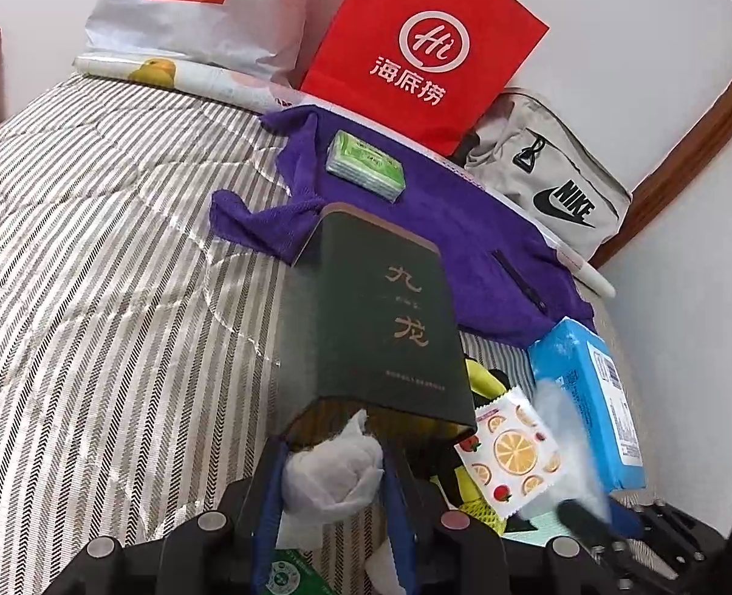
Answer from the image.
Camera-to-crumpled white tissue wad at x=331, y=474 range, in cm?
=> 9.9 cm
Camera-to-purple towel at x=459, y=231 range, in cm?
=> 40.0 cm
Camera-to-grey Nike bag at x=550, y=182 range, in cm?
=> 49.4 cm
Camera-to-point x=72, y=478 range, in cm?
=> 10.4 cm
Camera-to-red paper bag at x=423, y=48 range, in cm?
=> 37.6 cm
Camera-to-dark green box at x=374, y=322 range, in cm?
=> 15.5 cm
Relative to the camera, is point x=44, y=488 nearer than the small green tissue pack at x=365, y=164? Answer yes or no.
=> yes
